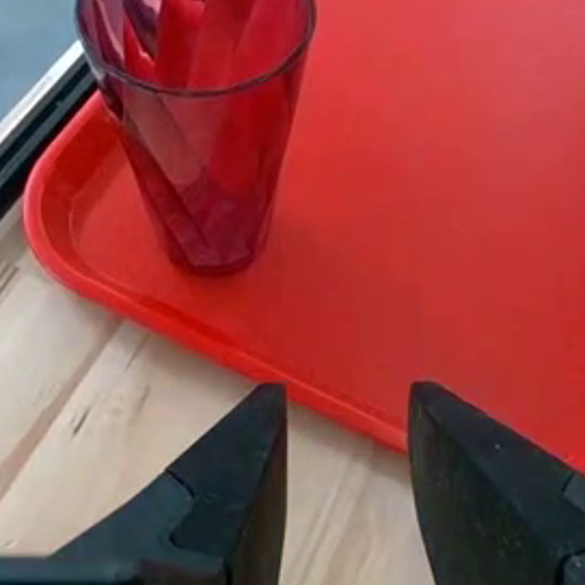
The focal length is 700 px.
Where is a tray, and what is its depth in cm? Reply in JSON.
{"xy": [475, 264], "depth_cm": 40.4}
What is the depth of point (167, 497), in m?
0.068
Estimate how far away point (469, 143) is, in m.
0.447
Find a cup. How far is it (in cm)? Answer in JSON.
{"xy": [193, 1], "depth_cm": 30.1}
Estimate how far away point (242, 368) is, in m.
0.343
